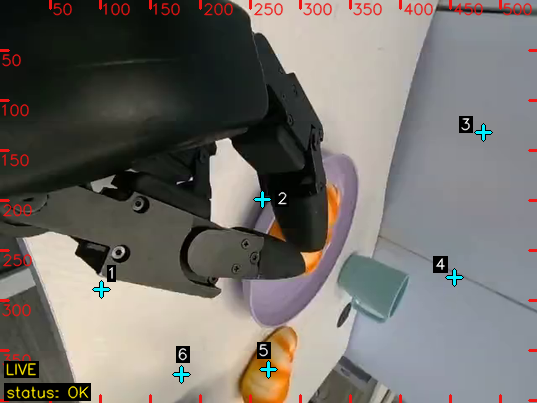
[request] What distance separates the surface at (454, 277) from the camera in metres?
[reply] 0.597 metres
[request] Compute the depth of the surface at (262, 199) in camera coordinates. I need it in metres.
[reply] 0.309 metres
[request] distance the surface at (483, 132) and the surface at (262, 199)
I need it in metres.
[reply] 0.389 metres
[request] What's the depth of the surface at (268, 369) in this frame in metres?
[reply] 0.403 metres
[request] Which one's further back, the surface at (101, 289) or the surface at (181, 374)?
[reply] the surface at (181, 374)
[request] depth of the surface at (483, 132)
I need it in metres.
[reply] 0.493 metres
